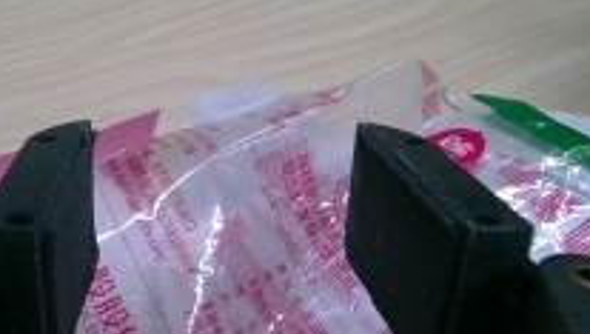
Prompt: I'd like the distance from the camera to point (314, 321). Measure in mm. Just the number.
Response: 165

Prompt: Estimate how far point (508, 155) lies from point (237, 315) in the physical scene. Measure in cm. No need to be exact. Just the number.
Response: 10

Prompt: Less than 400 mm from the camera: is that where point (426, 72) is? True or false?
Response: true

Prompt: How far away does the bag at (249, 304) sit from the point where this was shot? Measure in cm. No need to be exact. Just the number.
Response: 16

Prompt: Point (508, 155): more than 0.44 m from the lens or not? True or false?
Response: false

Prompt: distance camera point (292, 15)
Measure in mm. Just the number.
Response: 301

